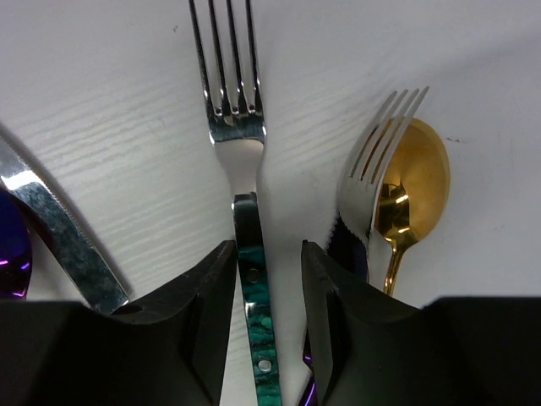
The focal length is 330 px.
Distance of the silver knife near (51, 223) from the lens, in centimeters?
Roughly 14.2 centimeters.

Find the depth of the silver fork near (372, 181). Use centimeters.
The silver fork near (372, 181) sits about 13.7 centimeters away.

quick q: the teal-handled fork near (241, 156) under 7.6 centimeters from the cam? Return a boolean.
false

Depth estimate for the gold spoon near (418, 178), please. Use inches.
The gold spoon near (418, 178) sits about 5.4 inches away.

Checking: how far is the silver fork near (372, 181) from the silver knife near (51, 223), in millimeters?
approx 138 millimeters

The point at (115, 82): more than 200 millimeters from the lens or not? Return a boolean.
false

